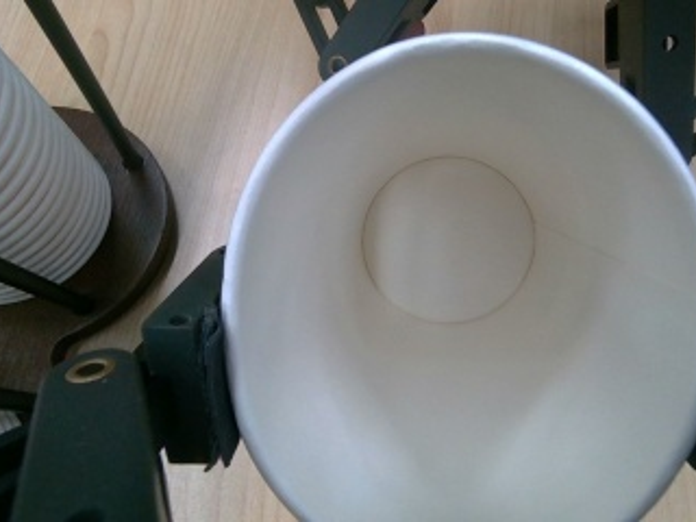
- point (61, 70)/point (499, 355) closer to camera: point (499, 355)
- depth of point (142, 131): 0.229 m
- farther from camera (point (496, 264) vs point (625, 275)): point (496, 264)
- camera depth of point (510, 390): 0.095 m
